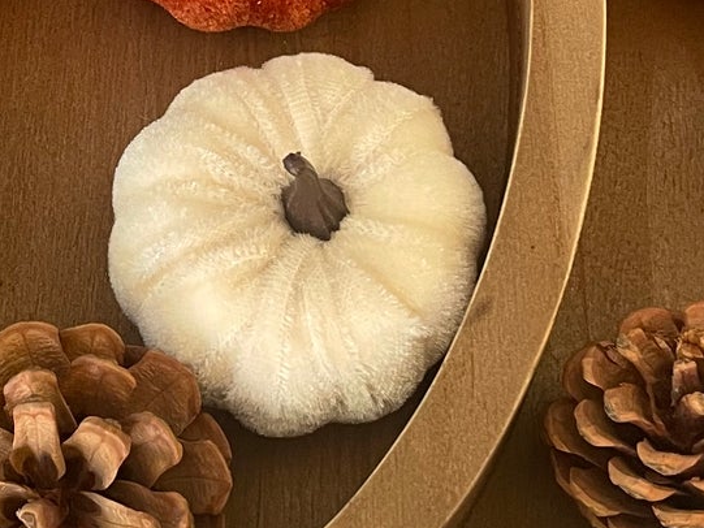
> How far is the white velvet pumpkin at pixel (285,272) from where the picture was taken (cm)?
45.5 centimetres
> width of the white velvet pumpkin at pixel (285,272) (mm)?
73 millimetres
